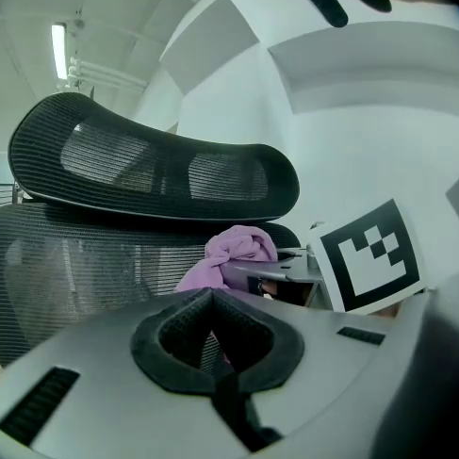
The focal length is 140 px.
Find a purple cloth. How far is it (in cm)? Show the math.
Pixel: (241, 242)
Endpoints: (177, 285), (269, 235)
Span in the image = sqrt((269 - 177)^2 + (285 - 235)^2) = 105 px
Actual span: about 12.8 cm
Depth = focal length * actual span / span in the image = 140 * 12.8 / 105 = 17.1 cm
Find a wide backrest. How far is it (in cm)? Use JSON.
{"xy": [101, 154], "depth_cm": 11.9}
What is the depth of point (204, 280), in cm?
16.1
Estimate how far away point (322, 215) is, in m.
0.323
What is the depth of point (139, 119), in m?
1.479
